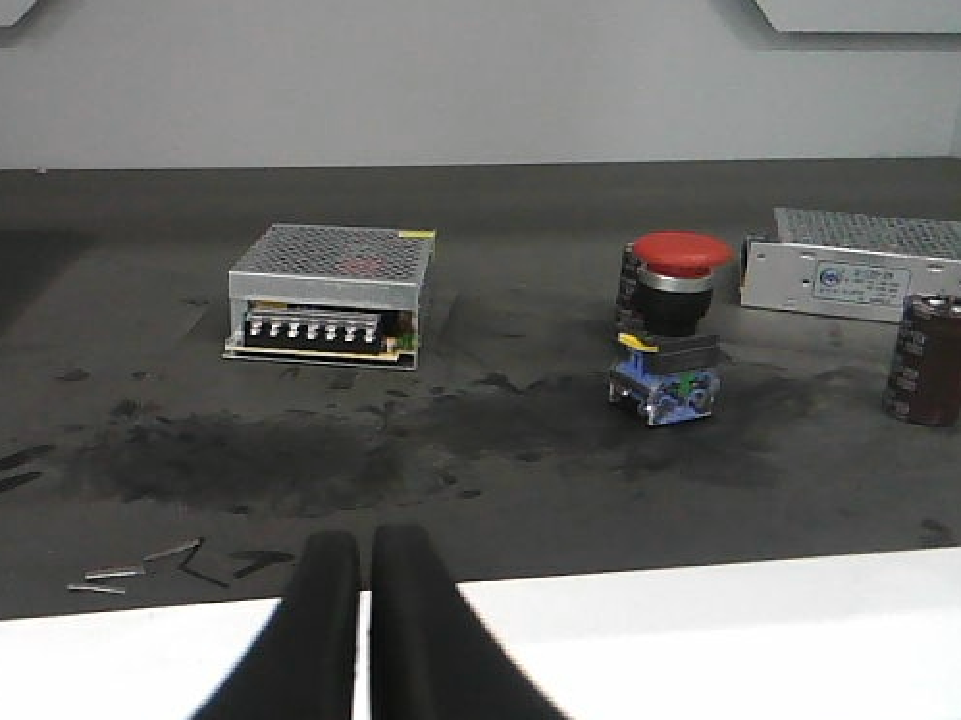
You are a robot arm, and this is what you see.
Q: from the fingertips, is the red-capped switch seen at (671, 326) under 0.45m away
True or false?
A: True
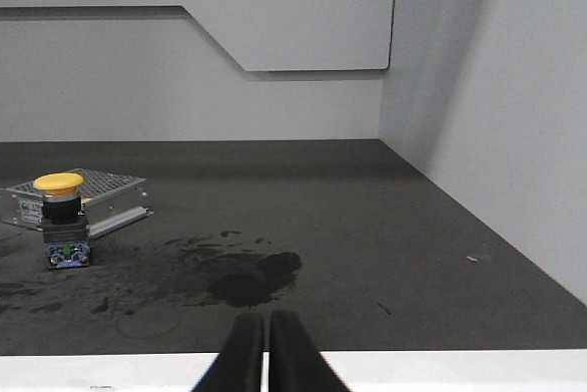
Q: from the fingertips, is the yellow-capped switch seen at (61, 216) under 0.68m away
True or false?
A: True
